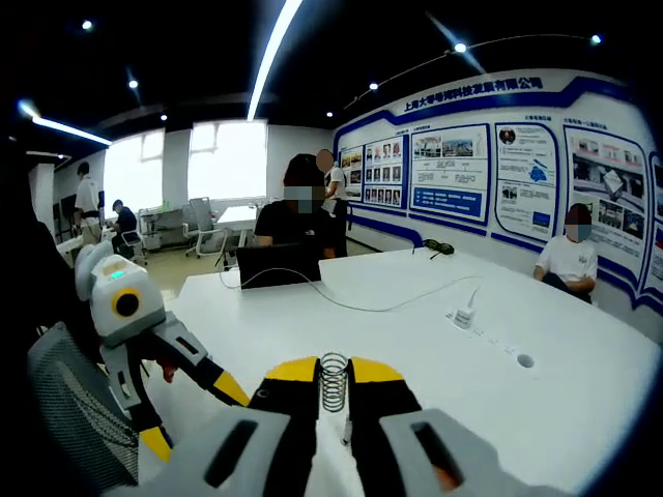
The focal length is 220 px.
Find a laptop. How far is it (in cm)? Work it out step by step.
Location: (291, 256)
Opposite edges: (240, 268), (317, 260)
Size in the image = sqrt((317 - 240)**2 + (268 - 260)**2) = 77 px
True size ~ 21.2 cm
Depth = focal length * true size / size in the image = 220 * 21.2 / 77 = 60.6 cm
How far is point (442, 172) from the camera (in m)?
2.177
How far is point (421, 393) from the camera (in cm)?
24.0
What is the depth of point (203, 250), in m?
2.012
